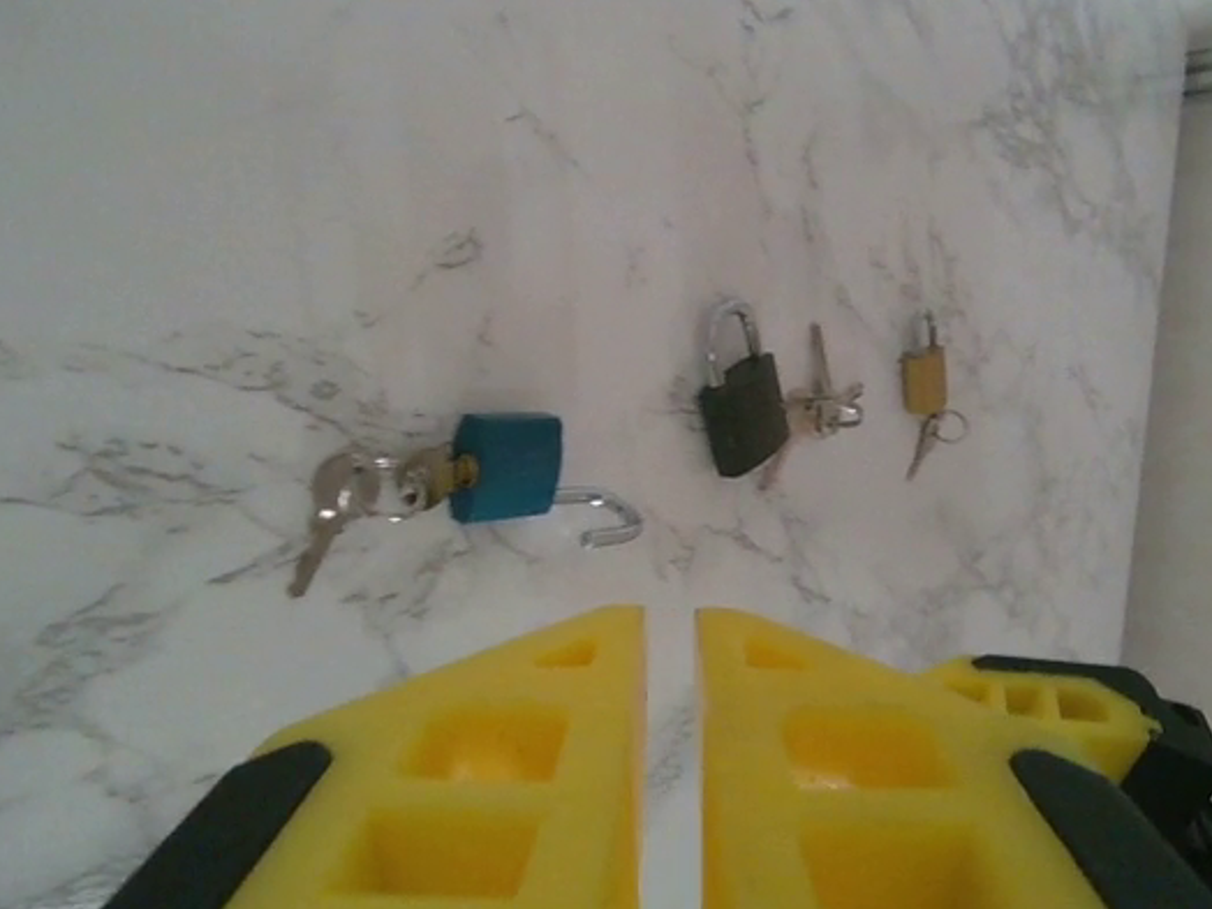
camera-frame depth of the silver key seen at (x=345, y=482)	186 mm
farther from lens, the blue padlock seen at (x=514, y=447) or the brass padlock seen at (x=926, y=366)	the brass padlock
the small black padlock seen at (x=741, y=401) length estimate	50 mm
